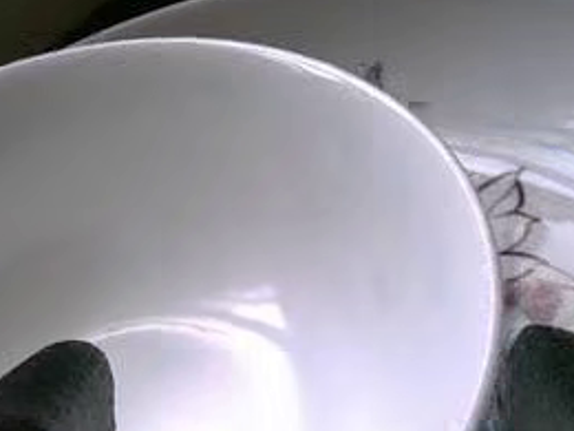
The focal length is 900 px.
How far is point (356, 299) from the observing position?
0.151 meters

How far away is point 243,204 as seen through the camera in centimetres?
16.7

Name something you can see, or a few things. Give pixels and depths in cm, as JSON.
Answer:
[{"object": "plain white bowl", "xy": [188, 204], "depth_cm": 17.1}]

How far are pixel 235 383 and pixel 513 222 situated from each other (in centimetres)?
6.6

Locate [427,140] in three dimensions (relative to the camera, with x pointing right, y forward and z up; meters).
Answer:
(0.021, 0.136, 0.011)

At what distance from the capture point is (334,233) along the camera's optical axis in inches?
6.12

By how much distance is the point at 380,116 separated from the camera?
0.474 feet

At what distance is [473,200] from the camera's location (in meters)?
0.126

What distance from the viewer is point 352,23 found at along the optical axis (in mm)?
217

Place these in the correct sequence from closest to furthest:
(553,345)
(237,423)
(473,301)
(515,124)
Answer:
(553,345) < (473,301) < (237,423) < (515,124)

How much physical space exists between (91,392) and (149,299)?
0.276ft

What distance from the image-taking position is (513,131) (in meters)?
0.196

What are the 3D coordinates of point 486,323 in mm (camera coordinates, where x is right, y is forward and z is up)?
(25, 113, -14)

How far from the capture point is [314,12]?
0.219 metres

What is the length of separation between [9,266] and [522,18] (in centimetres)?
12.0

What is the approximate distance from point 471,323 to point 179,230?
0.230 ft

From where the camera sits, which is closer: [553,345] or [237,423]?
[553,345]
